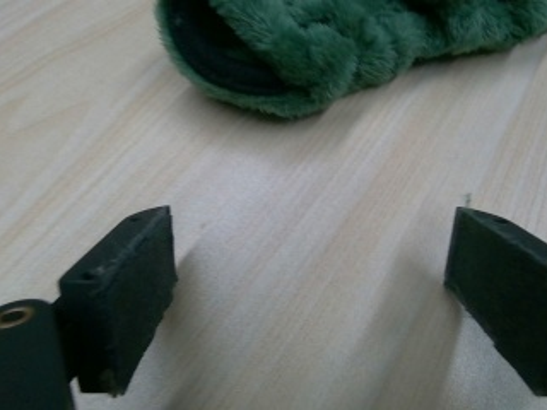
Looking at pixel (221,322) and pixel (373,140), the camera sits closer to pixel (221,322).
From where the picture was taken, pixel (94,385) is about 6.4 centimeters away.
The camera is separated from pixel (17,240) by 11.1 centimeters.
Seen from the camera, of pixel (67,322) and pixel (262,217) the further one is pixel (262,217).
